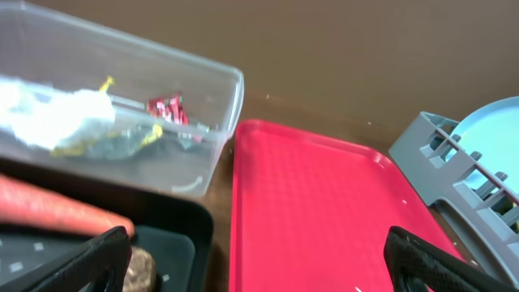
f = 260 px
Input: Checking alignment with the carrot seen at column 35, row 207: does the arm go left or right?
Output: left
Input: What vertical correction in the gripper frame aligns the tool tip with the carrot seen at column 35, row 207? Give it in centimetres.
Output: down by 6.1
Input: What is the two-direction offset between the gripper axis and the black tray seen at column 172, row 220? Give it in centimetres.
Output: left by 8.2, then down by 9.9
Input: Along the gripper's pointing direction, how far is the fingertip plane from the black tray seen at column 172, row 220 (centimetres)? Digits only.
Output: 12.1
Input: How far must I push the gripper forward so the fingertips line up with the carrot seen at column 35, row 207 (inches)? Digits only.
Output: 3.6
